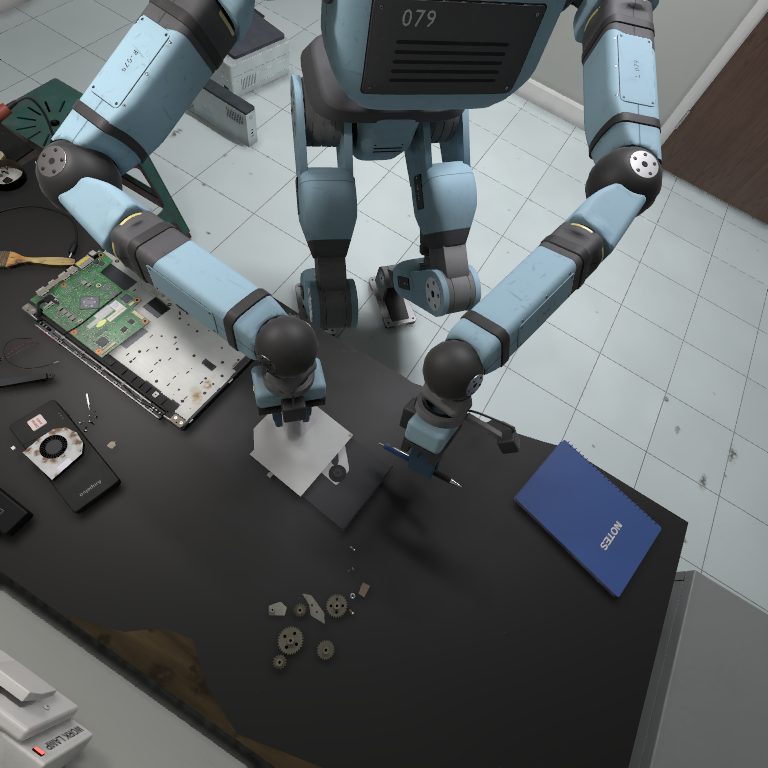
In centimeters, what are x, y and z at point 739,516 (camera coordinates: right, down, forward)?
(126.5, 47.2, 168.0)

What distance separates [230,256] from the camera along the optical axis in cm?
179.0

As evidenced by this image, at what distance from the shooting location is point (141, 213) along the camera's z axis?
61.8 centimetres

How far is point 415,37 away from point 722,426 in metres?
1.817

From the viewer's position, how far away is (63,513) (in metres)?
0.659

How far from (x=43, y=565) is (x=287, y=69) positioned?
7.890 feet

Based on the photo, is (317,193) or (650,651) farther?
(317,193)

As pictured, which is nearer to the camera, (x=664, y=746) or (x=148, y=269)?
(x=148, y=269)

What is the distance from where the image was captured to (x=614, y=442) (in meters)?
1.724

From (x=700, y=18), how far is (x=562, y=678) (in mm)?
2550

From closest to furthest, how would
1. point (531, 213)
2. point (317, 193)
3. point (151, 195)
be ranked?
point (317, 193)
point (151, 195)
point (531, 213)

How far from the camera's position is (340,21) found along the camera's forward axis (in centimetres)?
71.0

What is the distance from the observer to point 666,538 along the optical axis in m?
0.793

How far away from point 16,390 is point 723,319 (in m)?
2.484

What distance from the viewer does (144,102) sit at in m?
0.629

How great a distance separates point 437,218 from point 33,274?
34.05 inches

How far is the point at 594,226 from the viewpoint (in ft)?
2.084

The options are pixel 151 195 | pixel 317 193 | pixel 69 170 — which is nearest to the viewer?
pixel 69 170

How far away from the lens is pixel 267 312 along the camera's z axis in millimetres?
579

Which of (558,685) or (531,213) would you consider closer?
(558,685)

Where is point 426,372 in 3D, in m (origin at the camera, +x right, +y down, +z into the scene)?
(0.053, -0.014, 0.586)

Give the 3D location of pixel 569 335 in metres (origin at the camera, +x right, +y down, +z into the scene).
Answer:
(0.746, -0.195, 1.900)

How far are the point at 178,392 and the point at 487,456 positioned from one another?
0.516 meters
